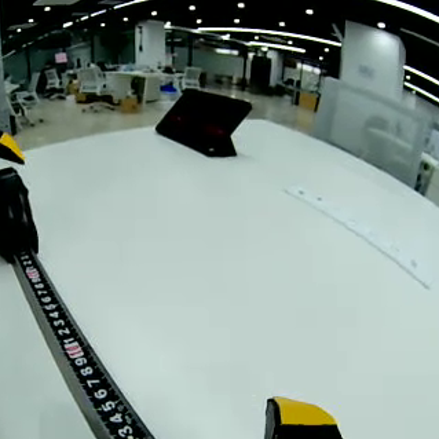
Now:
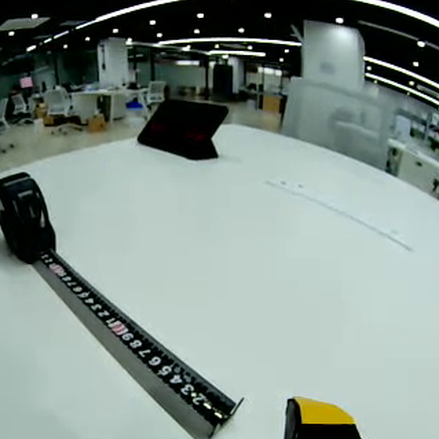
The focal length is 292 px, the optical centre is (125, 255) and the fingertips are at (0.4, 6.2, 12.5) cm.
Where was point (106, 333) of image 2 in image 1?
[60, 355]
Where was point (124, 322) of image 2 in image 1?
[81, 345]
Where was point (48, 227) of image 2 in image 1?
[31, 226]
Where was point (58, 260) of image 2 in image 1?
[36, 263]
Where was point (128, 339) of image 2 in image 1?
[81, 364]
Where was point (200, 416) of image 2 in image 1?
out of view
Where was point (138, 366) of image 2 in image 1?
[82, 397]
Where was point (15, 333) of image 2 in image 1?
out of view
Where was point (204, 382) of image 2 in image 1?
[143, 428]
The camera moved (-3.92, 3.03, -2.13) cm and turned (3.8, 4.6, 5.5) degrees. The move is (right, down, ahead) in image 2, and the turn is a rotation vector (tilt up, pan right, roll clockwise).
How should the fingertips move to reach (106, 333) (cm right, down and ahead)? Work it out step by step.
In image 1: (60, 355)
Lens distortion: small
Corrected for the turn = (60, 355) rotated by (-3.8, -4.6, -5.5) degrees = (44, 387)
Parallax in x = 44 - 106 = -62 px
Pixels from centre = 44 - 125 = -81 px
Depth = (focal length * move right - pixels from centre * move ahead) / parallax = (292 * (-3.92) - (-81) * (-2.13)) / (-62) = (-1144.64 - 172.53) / (-62) = -1317.17 / (-62) = 21.2 cm
Right of the camera ≈ -1.4 cm
Down from the camera ≈ 5.8 cm
From the fingertips = (right, down, depth) - fingertips = (-1.4, 5.8, 21.2) - (0.4, 6.2, 12.5) = (-1.8, -0.4, 8.7) cm
Between the fingers? no
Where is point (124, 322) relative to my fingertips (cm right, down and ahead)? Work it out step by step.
In image 1: (81, 345)
Lens distortion: small
Corrected for the turn = (81, 345) rotated by (-3.8, -4.6, -5.5) degrees = (66, 373)
Parallax in x = 66 - 124 = -58 px
Pixels from centre = 66 - 125 = -59 px
Depth = (focal length * move right - pixels from centre * move ahead) / parallax = (292 * (-3.92) - (-59) * (-2.13)) / (-58) = (-1144.64 - 125.67) / (-58) = -1270.31 / (-58) = 21.9 cm
Right of the camera = (x - centre x) * depth / focal length = (124 - 125) * 21.9 / 292 = -0.1 cm
Down from the camera = (y - centre y) * depth / focal length = (322 - 255) * 21.9 / 292 = 5.0 cm
From the fingertips = (right, down, depth) - fingertips = (-0.1, 5.0, 21.9) - (0.4, 6.2, 12.5) = (-0.5, -1.2, 9.4) cm
Between the fingers? no
